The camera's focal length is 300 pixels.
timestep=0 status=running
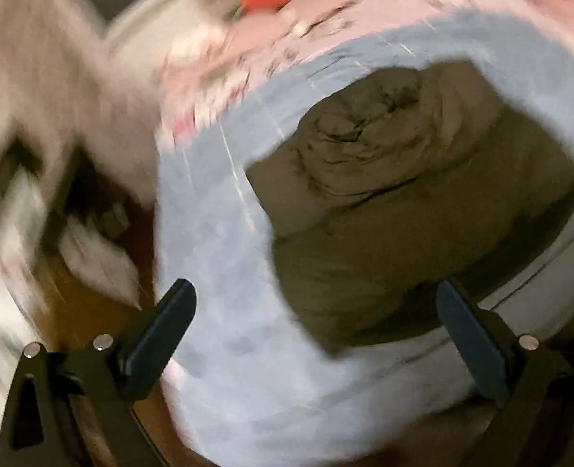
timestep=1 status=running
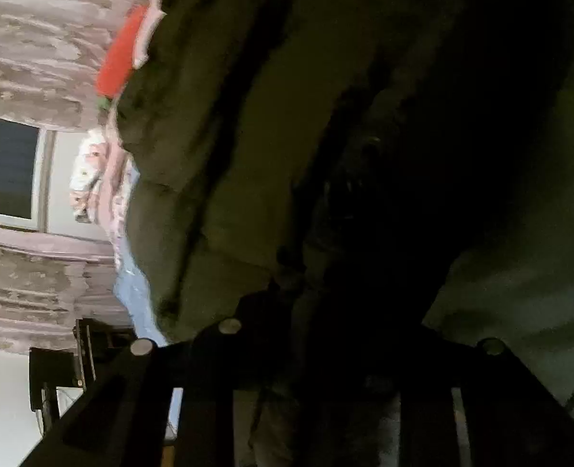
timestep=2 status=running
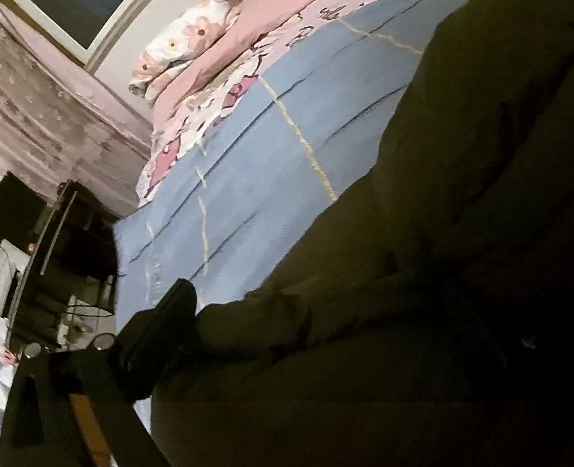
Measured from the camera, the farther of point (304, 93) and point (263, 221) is point (304, 93).
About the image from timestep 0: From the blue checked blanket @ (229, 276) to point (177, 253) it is 19.5 centimeters.
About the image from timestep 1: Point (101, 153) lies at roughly 95.9 centimeters from the camera.
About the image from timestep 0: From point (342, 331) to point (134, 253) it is 163.5 centimeters.
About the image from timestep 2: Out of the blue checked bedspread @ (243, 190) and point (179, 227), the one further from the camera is point (179, 227).
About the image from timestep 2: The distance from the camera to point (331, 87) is 29.0 centimeters.
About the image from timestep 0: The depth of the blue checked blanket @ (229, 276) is 60.7 centimeters.
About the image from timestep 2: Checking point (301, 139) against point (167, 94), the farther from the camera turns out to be point (167, 94).
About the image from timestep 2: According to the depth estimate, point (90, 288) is 133.8 centimeters from the camera.
